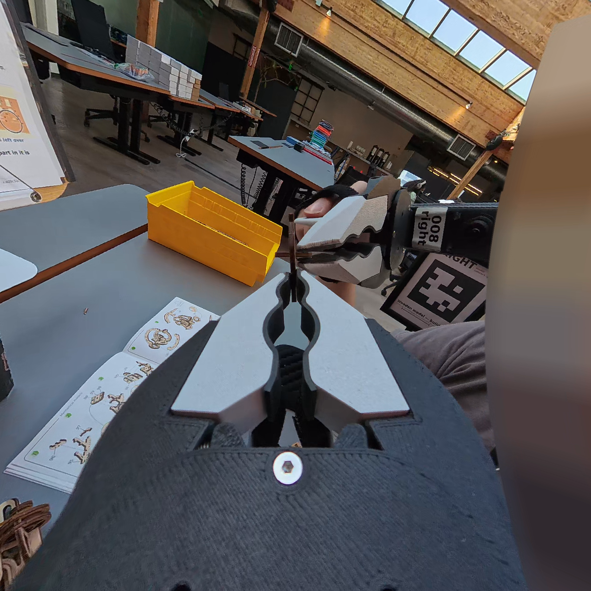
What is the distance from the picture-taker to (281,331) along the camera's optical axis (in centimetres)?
11.0

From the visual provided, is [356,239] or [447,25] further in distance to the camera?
[447,25]

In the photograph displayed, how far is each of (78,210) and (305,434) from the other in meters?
0.652

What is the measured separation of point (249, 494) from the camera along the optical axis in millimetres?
47

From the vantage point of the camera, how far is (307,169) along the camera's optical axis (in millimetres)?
2009

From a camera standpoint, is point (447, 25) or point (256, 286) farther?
point (447, 25)

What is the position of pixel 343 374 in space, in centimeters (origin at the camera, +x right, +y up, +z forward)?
(1.4, -2.4, 7.4)

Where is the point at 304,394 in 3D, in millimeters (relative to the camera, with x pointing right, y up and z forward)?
(3, -30, 76)

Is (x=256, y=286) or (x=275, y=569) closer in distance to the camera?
(x=275, y=569)

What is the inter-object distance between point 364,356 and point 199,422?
51 millimetres

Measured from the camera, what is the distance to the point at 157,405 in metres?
0.066

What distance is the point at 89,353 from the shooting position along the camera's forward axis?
0.338 m

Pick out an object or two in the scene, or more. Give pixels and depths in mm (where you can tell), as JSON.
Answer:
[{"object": "thin upright wooden strip", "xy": [291, 236], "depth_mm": 149}, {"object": "flat wooden cross-piece", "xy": [287, 255]}, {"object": "desk", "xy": [96, 287], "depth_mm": 418}]

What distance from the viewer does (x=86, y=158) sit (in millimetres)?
2298

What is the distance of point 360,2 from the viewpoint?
497.3 cm

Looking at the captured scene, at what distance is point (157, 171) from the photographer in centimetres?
278.0

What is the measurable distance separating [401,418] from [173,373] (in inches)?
2.57

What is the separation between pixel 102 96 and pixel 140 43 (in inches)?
99.97
